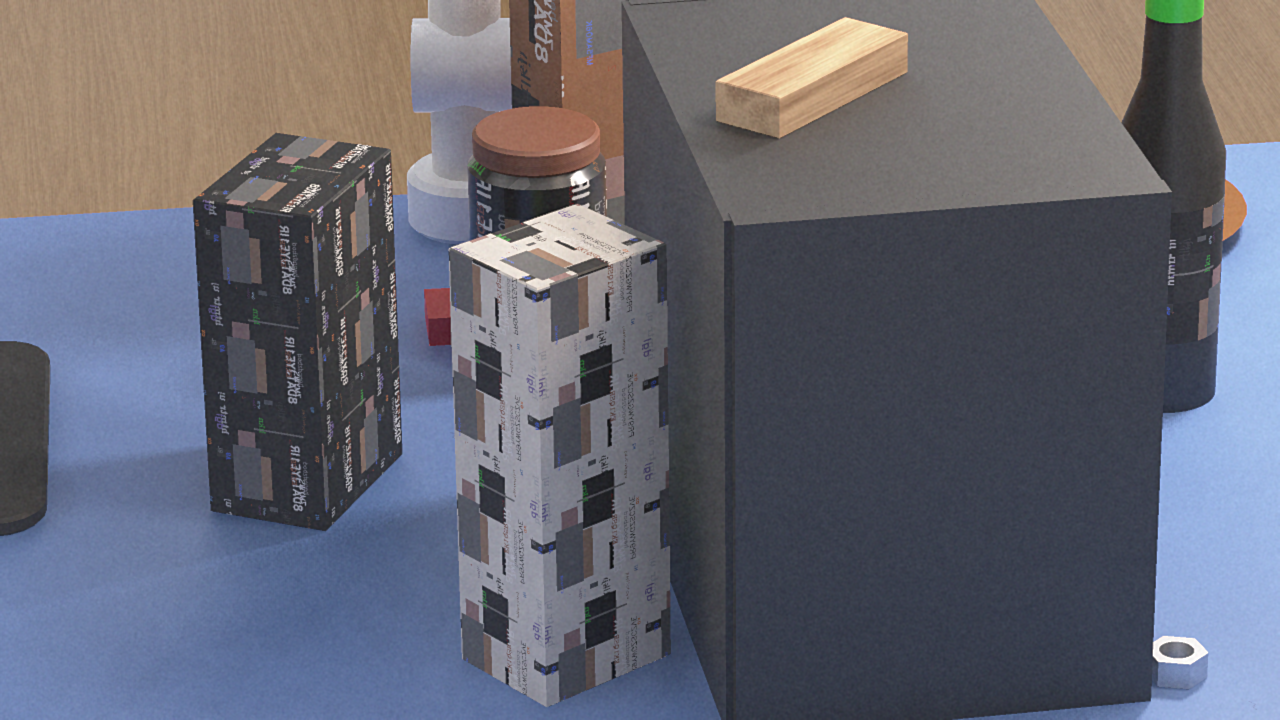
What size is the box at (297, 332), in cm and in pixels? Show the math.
Physical span ≈ 19.8 cm
Edges: (290, 135), (305, 527)
Apparent span = √((305 − 290)² + (527 − 135)²) = 392 px
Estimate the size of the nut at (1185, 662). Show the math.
Physical span ≈ 2.6 cm
Edges: (1153, 661), (1207, 663)
Apparent span = √((1207 − 1153)² + (663 − 661)²) = 54 px
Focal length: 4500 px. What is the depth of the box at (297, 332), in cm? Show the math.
Distance from the camera = focal length × physical span ÷ apparent span = 4500 × 19.8 ÷ 392 = 227.3 cm
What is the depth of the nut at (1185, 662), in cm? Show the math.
Distance from the camera = focal length × physical span ÷ apparent span = 4500 × 2.6 ÷ 54 = 216.7 cm
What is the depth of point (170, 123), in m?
4.784
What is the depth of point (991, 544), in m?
2.049
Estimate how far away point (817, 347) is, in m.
1.992
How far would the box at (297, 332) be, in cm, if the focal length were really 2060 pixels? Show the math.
Distance from the camera = focal length × physical span ÷ apparent span = 2060 × 19.8 ÷ 392 = 104.1 cm
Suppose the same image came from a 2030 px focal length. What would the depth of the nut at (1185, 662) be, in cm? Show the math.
Distance from the camera = focal length × physical span ÷ apparent span = 2030 × 2.6 ÷ 54 = 97.7 cm
